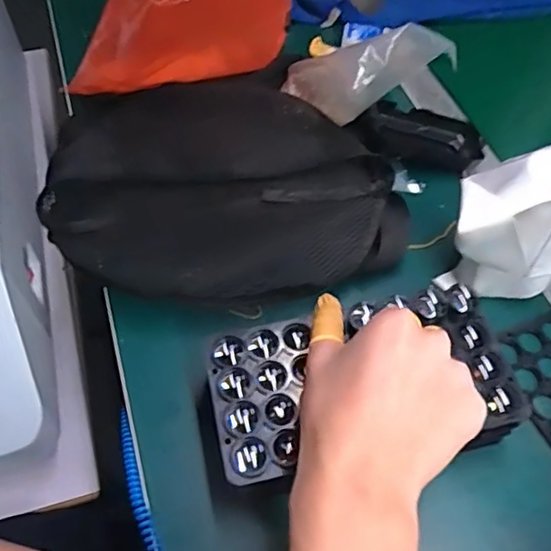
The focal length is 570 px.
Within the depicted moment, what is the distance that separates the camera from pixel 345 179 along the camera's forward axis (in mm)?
480

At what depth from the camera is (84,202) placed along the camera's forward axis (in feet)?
1.58

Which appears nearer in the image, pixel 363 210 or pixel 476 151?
pixel 363 210

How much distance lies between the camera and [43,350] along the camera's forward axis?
56.5 cm

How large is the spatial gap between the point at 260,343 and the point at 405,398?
13.1 centimetres

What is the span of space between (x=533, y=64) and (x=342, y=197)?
20.05 inches

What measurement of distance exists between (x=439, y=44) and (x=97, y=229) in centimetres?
32.2

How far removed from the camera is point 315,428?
279mm

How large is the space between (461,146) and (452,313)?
23.0 cm

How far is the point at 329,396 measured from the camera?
0.938 feet

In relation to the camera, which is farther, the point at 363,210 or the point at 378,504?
the point at 363,210

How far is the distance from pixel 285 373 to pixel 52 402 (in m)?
0.29

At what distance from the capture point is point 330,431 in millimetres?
274

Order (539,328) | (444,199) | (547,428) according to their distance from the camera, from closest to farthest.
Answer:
1. (547,428)
2. (539,328)
3. (444,199)

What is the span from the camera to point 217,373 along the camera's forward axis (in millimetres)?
371

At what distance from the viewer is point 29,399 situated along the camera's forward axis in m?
0.52

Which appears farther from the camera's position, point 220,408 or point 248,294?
point 248,294

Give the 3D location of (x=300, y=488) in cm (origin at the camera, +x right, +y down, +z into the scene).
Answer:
(1.2, 9.9, 26.4)

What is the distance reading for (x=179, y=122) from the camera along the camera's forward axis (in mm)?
513

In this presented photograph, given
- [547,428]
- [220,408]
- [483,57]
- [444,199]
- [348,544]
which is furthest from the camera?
[483,57]

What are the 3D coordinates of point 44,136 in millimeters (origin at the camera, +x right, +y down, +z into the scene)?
(-408, -245, 1002)

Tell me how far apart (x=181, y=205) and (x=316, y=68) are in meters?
0.20

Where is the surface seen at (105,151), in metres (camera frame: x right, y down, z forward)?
(-0.153, -0.111, 0.510)
